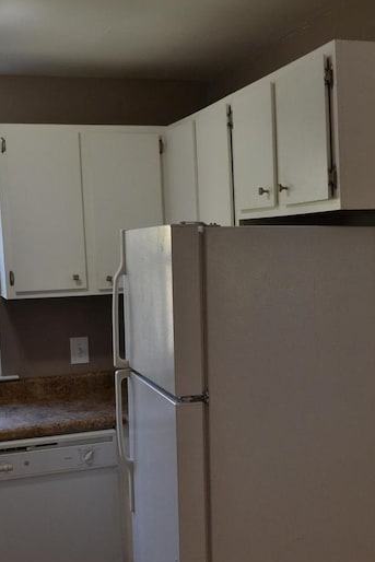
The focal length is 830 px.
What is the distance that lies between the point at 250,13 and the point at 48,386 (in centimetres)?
198

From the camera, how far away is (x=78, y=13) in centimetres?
296

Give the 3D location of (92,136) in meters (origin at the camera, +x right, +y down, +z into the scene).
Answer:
(-0.42, -0.64, 3.75)

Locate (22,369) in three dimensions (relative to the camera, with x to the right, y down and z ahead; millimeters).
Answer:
(-785, 422, 3994)

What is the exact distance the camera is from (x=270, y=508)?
2325 millimetres

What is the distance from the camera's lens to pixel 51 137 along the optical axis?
3711 millimetres

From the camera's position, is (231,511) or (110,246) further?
(110,246)

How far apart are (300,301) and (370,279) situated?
23cm

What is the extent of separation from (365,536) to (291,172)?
114 centimetres

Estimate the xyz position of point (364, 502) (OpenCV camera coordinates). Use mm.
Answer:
(527, 659, 2405)

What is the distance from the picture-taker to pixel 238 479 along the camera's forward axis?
2.30 meters

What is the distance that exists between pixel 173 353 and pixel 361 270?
1.96 feet

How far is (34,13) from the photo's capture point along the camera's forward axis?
2.95 m

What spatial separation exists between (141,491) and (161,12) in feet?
5.42

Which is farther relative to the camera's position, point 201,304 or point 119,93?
point 119,93

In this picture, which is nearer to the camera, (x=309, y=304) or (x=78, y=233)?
(x=309, y=304)

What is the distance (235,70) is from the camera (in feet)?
12.6

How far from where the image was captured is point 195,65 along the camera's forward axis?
3.83m

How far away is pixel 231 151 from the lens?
311cm

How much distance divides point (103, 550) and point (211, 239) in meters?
1.78

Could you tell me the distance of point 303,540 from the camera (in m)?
2.36
